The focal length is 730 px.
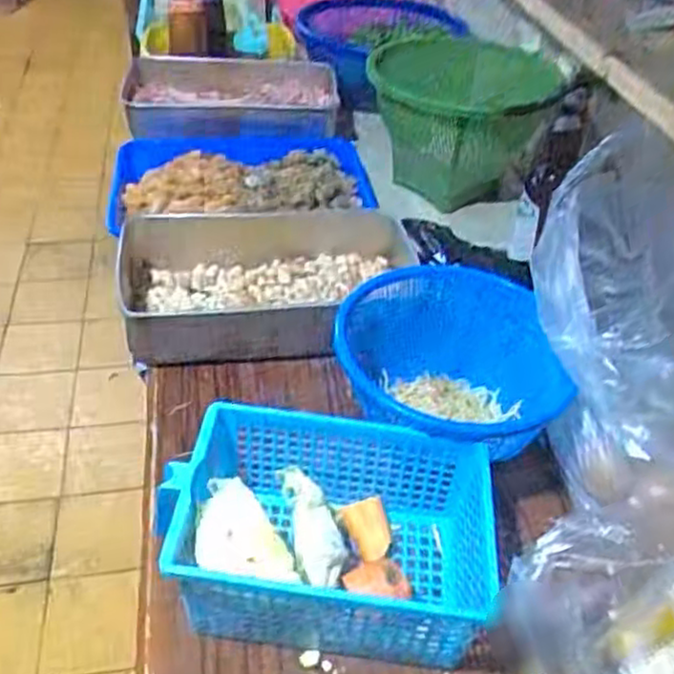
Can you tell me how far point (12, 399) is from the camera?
1886mm

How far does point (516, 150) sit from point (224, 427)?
0.662m

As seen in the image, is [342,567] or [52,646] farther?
[52,646]

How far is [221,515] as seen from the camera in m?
0.563

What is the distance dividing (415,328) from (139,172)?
1.756 feet

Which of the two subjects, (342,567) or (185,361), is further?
(185,361)

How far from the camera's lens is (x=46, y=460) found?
68.66 inches

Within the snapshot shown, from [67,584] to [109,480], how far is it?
0.895 ft

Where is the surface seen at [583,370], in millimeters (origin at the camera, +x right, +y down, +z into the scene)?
(213, 29, 631)

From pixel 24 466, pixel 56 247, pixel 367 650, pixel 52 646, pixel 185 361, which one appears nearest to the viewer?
pixel 367 650

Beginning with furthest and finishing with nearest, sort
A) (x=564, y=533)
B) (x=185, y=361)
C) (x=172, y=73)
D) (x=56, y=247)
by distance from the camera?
(x=56, y=247) > (x=172, y=73) > (x=185, y=361) > (x=564, y=533)

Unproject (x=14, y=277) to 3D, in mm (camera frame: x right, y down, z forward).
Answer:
(-1015, -188, 2296)

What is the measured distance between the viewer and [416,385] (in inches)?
31.09

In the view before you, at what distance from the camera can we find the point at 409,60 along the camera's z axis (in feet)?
4.257

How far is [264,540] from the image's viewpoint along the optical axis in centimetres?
56.0

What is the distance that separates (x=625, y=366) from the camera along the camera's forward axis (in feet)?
2.004

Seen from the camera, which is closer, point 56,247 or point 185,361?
point 185,361

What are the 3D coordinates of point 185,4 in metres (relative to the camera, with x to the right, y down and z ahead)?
(-0.283, -0.622, 1.364)

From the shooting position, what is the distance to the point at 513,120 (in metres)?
1.011

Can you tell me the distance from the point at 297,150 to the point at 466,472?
0.655 m

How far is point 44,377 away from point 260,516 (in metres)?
1.555

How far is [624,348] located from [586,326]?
0.044m

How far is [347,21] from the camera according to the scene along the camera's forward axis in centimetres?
150.5
